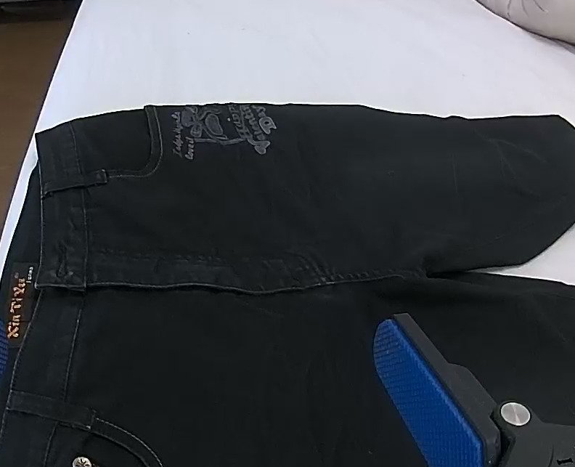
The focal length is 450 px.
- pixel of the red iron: Not visible
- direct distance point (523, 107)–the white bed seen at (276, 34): 48.0 cm
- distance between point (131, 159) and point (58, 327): 18.7 cm
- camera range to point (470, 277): 43.2 cm
